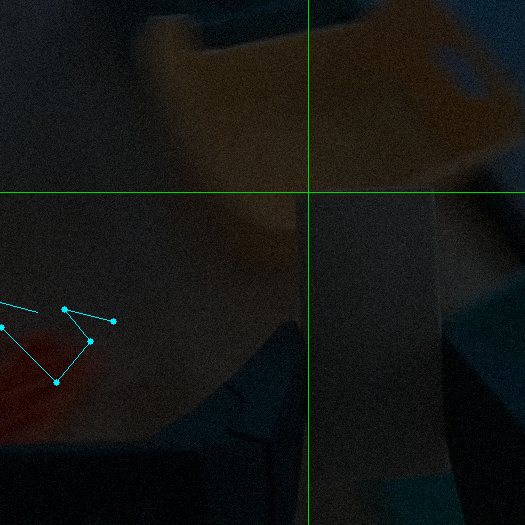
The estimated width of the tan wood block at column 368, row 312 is 2.8 cm.
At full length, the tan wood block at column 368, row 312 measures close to 5.9 cm.
